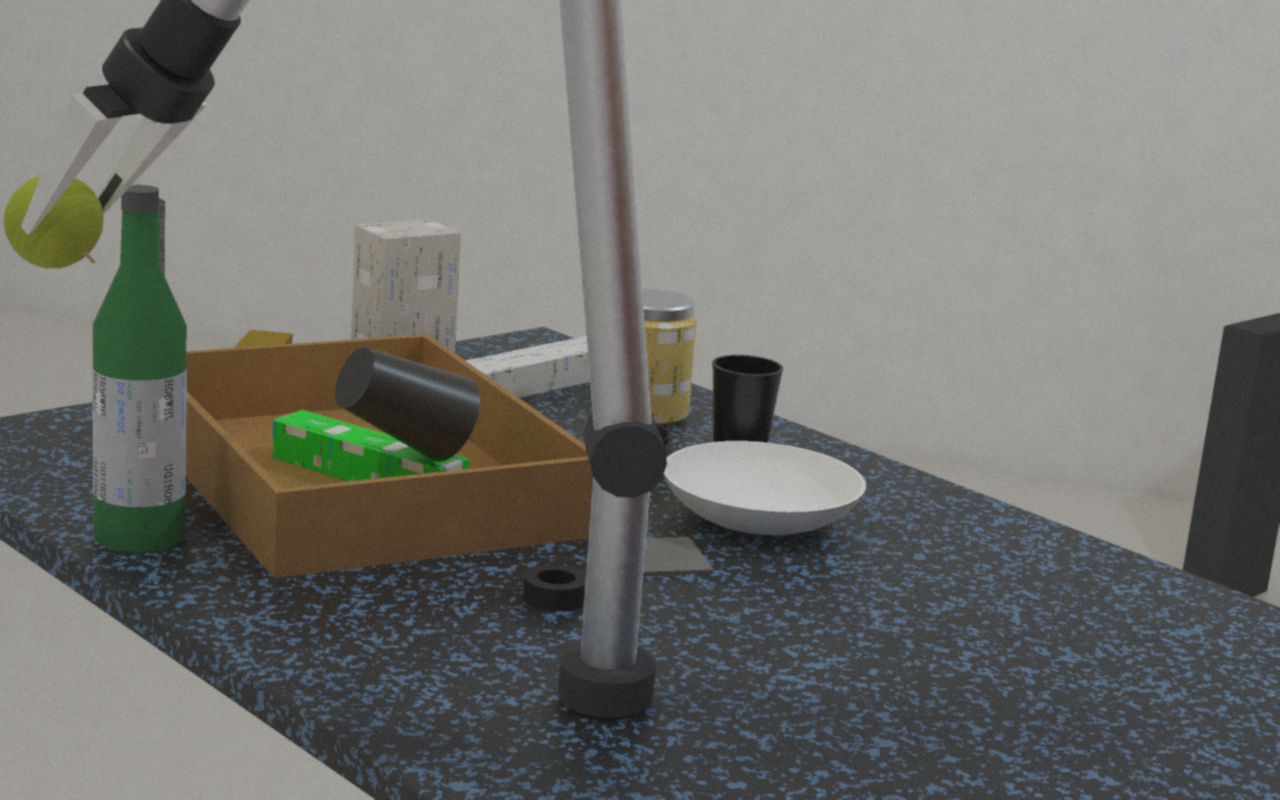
**What distance is the spot at pixel (341, 754) from the camera at? Use a full sentence.**
The distance from the camera to the spot at pixel (341, 754) is 1.40 m.

**Give me the depth of the bottle at (139, 393). Use a full sentence.**
Judging by eye, the bottle at (139, 393) is 1.64 m from the camera.

**How far apart are the spot at pixel (746, 510) and the bowl at (763, 486) in real space, point to point? Use a full sentence.**
Between the spot at pixel (746, 510) and the bowl at (763, 486), the distance is 0.16 m.

**What's the camera's distance to the bowl at (763, 486)? Use a full sentence.**
Along the camera's viewing axis, the bowl at (763, 486) is 1.93 m out.

**Is the cup at (409, 401) at a shallower depth than the spot at pixel (1085, 350)? Reply YES or NO.**
YES

**How far away from the viewer does the spot at pixel (322, 445) sit? Use a full sentence.**
The estimated depth of the spot at pixel (322, 445) from the camera is 1.88 m.

**does the spot at pixel (746, 510) exceed 3 m in distance from the camera
Reply YES or NO.**
NO

**Would the spot at pixel (44, 365) be more than 3 m from the camera in this shot? Reply YES or NO.**
YES

